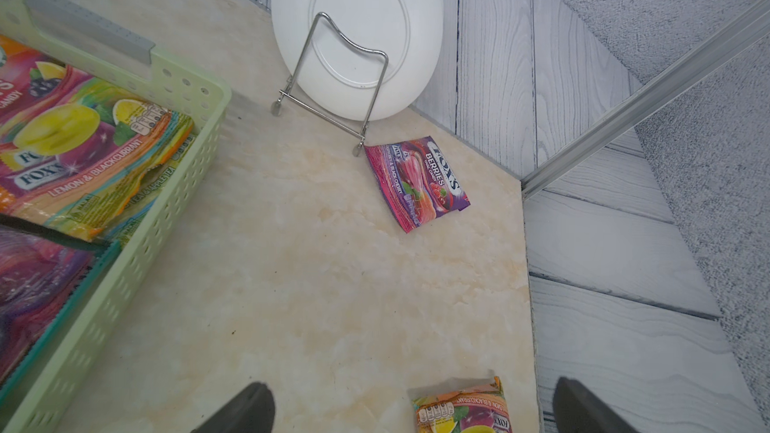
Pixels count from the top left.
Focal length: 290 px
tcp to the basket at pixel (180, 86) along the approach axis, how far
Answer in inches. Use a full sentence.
Along the tool axis, the basket sits beyond the tool tip by 8.9 inches.
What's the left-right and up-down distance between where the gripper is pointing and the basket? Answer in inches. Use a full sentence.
Along its own axes, the gripper should go toward the basket by 8.5 inches left and 2.7 inches up.
